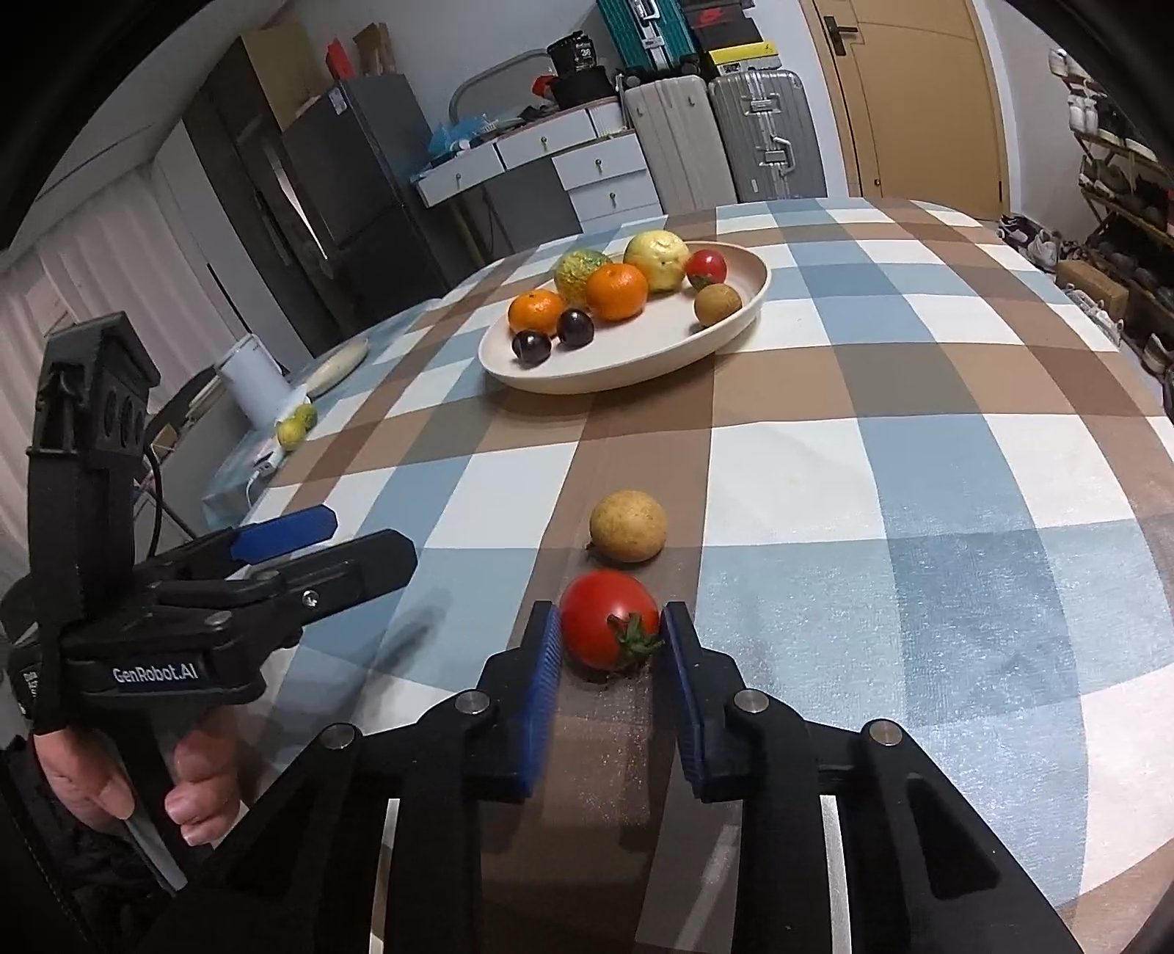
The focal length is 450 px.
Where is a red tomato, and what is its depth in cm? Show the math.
Position in the image: (609, 614)
Edges: (604, 570), (615, 670)
Apparent size = √((615 - 604)² + (670 - 570)²) = 101 px
True size ≈ 3.1 cm
Depth = focal length × true size / apparent size = 450 × 3.1 / 101 = 13.8 cm
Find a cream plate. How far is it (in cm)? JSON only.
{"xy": [633, 362], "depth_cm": 21.7}
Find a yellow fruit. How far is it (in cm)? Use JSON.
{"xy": [658, 253], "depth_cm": 28.9}
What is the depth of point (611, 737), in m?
0.127
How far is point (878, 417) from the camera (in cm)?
17.6
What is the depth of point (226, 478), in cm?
81.5
